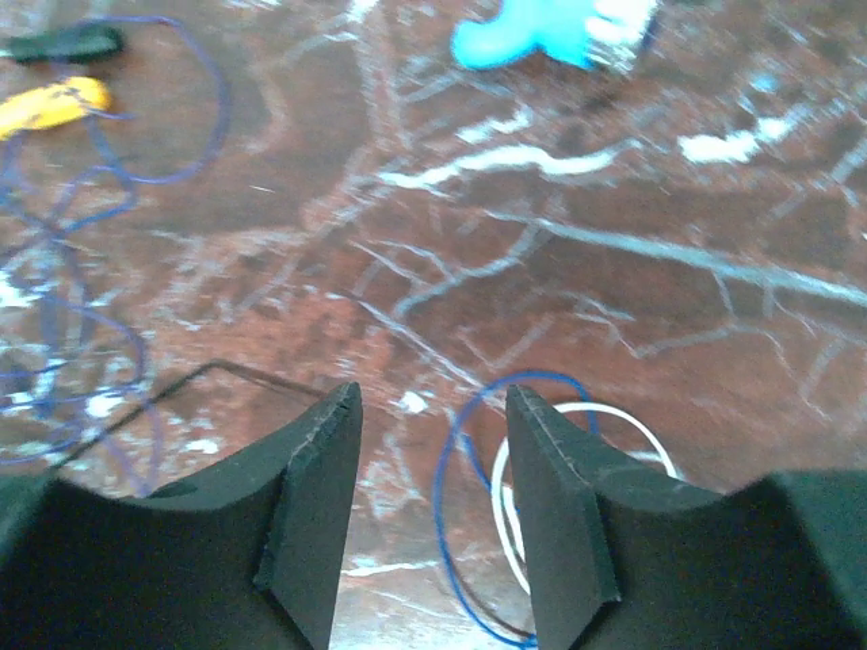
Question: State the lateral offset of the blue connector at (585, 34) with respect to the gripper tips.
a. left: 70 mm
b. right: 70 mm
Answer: b

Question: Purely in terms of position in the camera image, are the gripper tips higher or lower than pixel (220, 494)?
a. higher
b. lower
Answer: a

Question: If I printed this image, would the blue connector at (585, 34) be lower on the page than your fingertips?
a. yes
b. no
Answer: b

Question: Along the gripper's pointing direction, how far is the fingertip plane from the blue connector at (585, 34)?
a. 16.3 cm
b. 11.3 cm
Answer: a

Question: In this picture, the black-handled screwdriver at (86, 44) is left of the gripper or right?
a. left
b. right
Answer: a

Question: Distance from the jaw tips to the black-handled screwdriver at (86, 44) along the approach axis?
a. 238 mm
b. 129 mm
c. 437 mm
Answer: a

